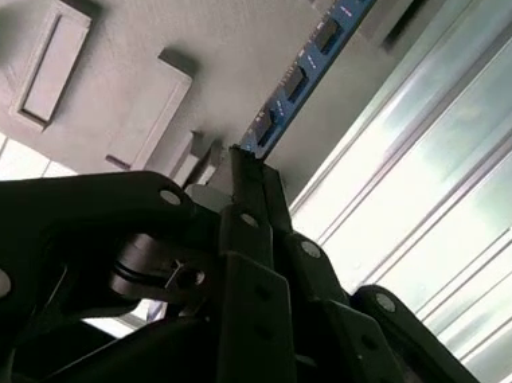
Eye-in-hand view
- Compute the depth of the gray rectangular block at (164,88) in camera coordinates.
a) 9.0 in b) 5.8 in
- a
